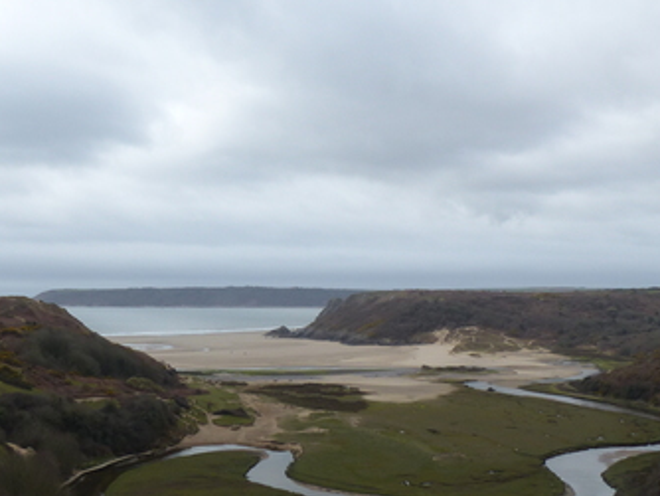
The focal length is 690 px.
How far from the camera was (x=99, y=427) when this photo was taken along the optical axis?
72.4 metres

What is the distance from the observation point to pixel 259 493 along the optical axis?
5749cm

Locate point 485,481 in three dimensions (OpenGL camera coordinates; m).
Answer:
(13.92, -21.58, -65.22)

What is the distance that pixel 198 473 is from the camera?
63704 millimetres

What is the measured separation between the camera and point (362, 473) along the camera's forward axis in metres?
66.4

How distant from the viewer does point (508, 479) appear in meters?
66.0

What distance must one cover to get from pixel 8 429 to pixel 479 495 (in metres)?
43.2

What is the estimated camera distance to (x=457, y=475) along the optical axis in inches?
2627

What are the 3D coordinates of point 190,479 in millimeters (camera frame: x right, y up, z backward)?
(-12923, -21344, -61451)

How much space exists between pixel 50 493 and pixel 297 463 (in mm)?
31992

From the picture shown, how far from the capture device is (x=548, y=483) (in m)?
64.7

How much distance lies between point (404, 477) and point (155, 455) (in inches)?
1052

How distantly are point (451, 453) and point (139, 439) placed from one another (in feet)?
111

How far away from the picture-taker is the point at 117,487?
192ft

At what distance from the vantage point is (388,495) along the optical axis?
6035 centimetres

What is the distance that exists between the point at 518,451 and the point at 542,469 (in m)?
6.90

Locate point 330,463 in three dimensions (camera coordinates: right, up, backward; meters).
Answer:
(-0.12, -21.71, -69.09)
